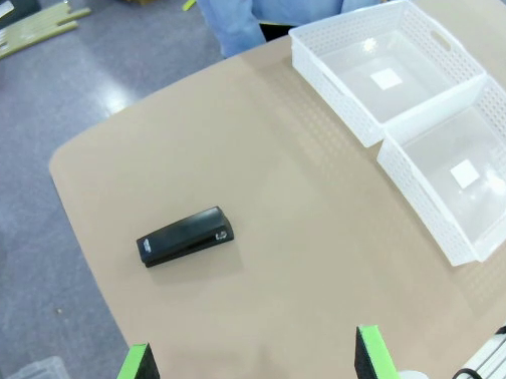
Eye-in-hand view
[request] Estimate how far from the lens the stapler is. I need it in mm.
[reply] 430
[request] Whats the length of the stapler
I need it in mm.
[reply] 115
